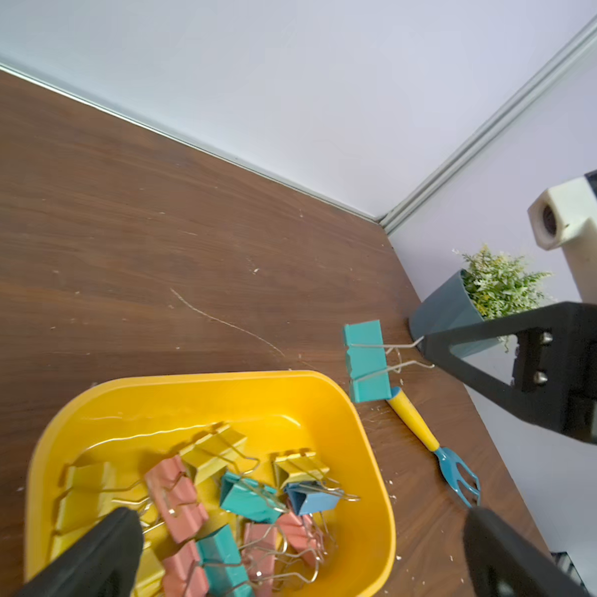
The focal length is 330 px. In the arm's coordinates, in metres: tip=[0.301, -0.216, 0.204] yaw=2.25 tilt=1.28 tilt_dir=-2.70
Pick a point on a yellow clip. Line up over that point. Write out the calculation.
Yellow clip: at (212, 452)
Where the gripper would land: (114, 581)
Offset right in the image ≈ 0.042 m
Offset up in the image ≈ 0.078 m
Image right, in the arm's axes = (cos(yaw), sin(yaw)) = (cos(2.25), sin(2.25)) = (-0.628, 0.778)
Image up, in the arm's axes = (-sin(yaw), cos(yaw)) = (-0.778, -0.628)
Move = offset right × image right + offset up × image up = 0.042 × (-0.628, 0.778) + 0.078 × (-0.778, -0.628) = (-0.087, -0.016) m
New position = tip + move = (0.301, -0.216) + (-0.087, -0.016) = (0.214, -0.232) m
Distance to move = √((-0.087)² + (-0.016)²) = 0.088 m
Lined up before moving (within 0.02 m)? 0.088 ≥ 0.02, so no
